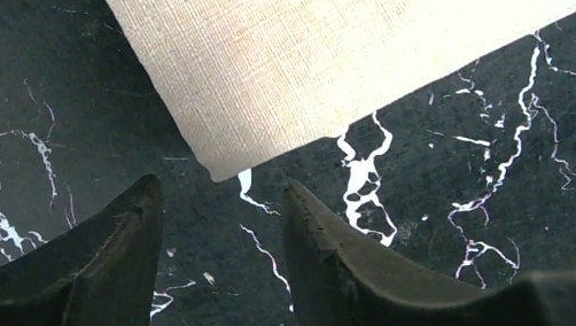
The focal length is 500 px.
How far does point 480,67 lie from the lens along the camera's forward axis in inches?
7.51

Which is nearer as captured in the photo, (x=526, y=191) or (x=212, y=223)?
(x=212, y=223)

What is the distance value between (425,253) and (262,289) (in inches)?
3.08

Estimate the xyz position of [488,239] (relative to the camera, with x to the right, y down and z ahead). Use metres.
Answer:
(0.094, 0.036, 0.251)

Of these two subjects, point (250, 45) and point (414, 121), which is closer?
point (250, 45)

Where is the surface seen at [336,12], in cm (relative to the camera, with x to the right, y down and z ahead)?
(1.5, -4.8, 15.7)

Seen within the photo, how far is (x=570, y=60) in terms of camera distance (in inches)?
7.90

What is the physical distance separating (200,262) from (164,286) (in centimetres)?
2.0

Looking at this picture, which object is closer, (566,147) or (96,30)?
(96,30)

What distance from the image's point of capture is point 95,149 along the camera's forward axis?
0.166 metres

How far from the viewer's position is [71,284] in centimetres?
6.8

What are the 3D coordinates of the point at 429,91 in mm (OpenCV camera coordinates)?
(52, -27, 191)

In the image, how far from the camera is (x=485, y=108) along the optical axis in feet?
0.666

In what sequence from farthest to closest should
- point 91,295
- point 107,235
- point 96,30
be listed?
point 96,30 > point 107,235 > point 91,295

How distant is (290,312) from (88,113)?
14.1 cm

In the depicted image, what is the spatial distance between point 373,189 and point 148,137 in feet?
0.315

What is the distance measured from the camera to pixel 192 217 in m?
0.194

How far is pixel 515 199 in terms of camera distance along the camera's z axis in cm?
23.9

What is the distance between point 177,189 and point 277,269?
6.5 centimetres

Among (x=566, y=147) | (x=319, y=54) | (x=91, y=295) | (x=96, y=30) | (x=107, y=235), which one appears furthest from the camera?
(x=566, y=147)

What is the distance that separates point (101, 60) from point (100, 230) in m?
0.072

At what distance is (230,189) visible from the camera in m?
0.192

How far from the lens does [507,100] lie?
0.669 ft
